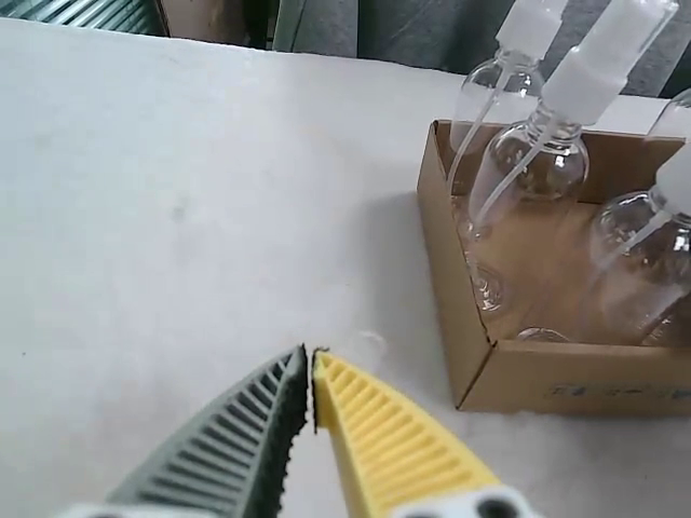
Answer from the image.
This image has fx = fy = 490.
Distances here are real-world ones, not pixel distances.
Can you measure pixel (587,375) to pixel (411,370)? Roughly 7.1 centimetres.
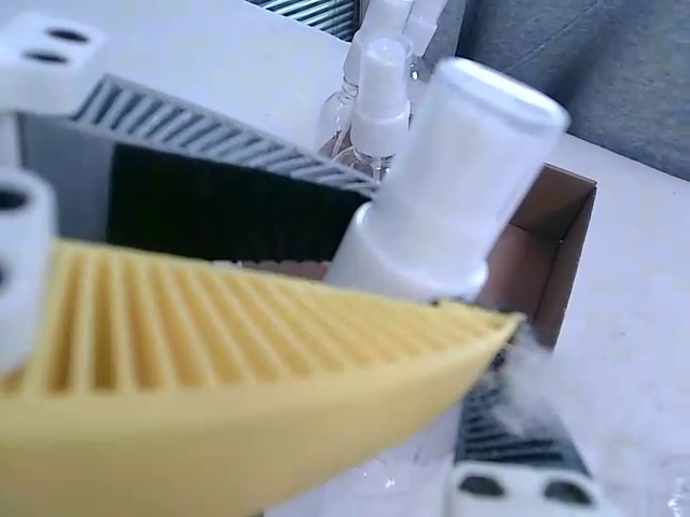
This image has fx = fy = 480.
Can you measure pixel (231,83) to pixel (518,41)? Roughly 27.8 centimetres.
